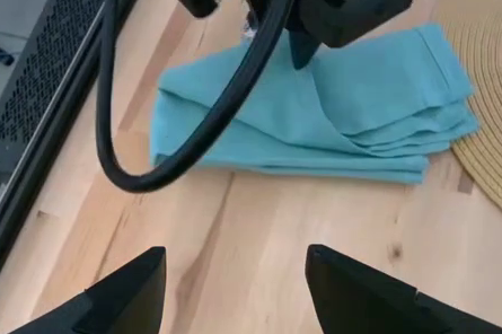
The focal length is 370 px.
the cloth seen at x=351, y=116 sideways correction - right: 11 cm
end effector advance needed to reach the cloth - 22 cm
